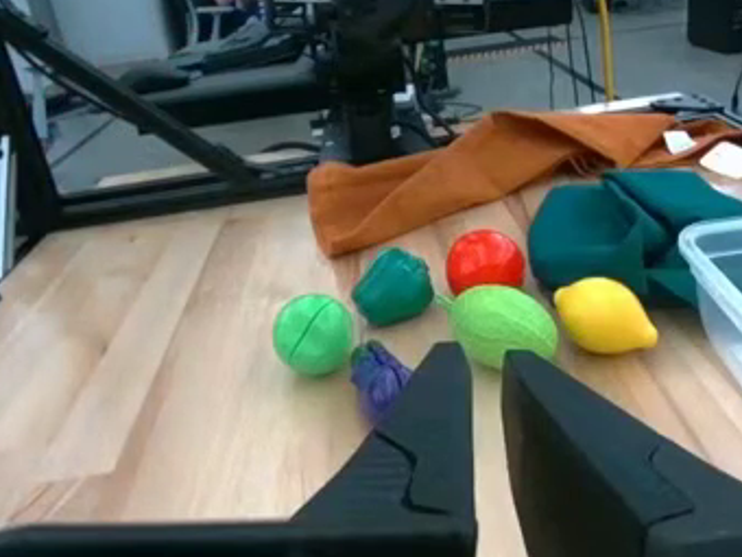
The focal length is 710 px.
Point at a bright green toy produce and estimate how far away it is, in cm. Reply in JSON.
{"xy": [313, 330], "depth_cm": 41.9}
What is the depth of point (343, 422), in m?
0.396
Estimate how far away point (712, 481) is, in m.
0.067
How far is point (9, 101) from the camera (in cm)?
70.3
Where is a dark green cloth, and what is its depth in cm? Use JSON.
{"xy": [638, 215], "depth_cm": 45.6}
